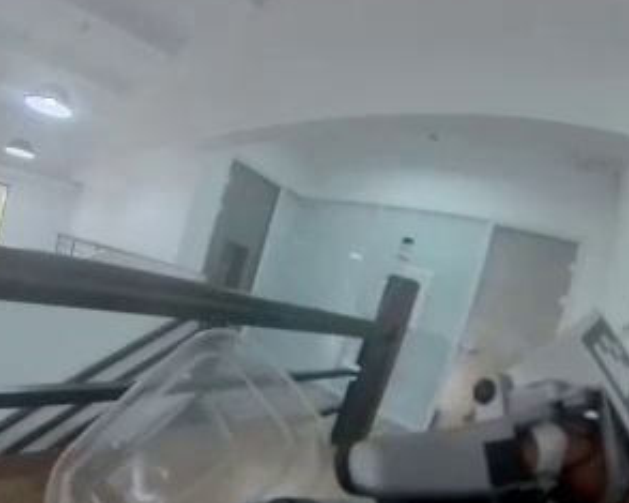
1. Give me the depth of pixel (x=422, y=294). I need it in m.
Its depth is about 3.65 m.
2. Next, the distance between pixel (x=422, y=294) and pixel (x=217, y=165). I need it in m.
roughly 2.74 m
3. Checking: how far is pixel (x=217, y=165) from my camera right now, in m?
The camera is 3.65 m from pixel (x=217, y=165).
4. Give the depth of pixel (x=405, y=127) relative to the camera. I need it in m.
Approximately 2.01 m.
5. I want to know how far pixel (x=493, y=298) is from the camera. I need it in m.
The depth is 3.28 m.
6. Distance of pixel (x=283, y=155) from the lens, in m?
About 4.33 m from the camera.
7. Which is farther away in this picture, pixel (x=428, y=382) or pixel (x=39, y=474)?
Probably pixel (x=428, y=382).
